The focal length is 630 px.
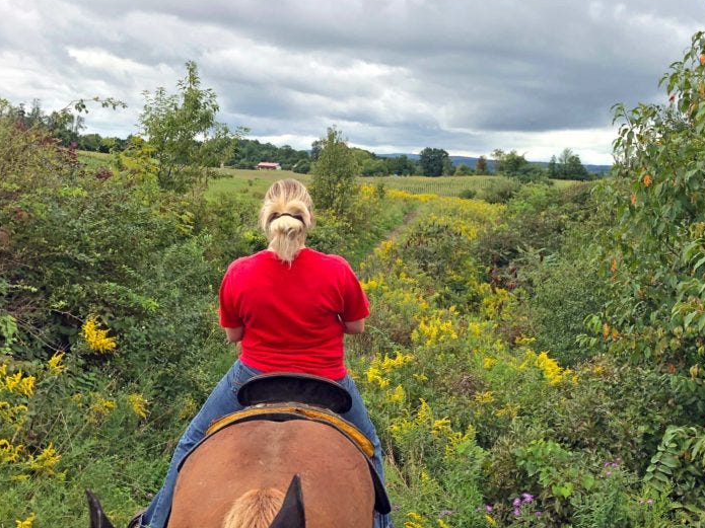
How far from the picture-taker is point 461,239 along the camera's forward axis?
17.8 metres

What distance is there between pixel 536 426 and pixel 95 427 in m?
3.98

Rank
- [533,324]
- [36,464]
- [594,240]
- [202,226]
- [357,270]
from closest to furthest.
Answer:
1. [36,464]
2. [594,240]
3. [533,324]
4. [202,226]
5. [357,270]

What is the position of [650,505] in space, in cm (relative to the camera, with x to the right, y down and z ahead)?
(208, 168, 436)

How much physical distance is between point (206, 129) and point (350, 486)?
13384mm

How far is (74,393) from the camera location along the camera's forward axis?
6.20m

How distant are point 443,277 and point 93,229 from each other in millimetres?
9742

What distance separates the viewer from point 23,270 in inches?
279

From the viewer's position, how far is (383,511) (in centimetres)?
341

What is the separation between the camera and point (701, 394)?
514 cm

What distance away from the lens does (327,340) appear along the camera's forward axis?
3827 millimetres

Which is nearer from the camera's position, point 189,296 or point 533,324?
point 189,296

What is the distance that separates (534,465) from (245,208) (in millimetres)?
14118

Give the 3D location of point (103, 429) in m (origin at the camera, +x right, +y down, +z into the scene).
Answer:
(-2.24, 1.49, 6.03)

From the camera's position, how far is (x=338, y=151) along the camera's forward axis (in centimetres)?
2294

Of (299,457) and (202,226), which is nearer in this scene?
(299,457)

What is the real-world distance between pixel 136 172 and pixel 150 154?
337 cm

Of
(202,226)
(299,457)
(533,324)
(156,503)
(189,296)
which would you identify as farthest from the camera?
(202,226)

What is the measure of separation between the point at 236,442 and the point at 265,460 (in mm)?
204

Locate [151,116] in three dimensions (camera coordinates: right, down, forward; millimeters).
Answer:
(-4577, -3409, 14825)

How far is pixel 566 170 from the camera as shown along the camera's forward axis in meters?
69.0

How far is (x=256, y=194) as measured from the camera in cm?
2475

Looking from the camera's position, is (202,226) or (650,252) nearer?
(650,252)
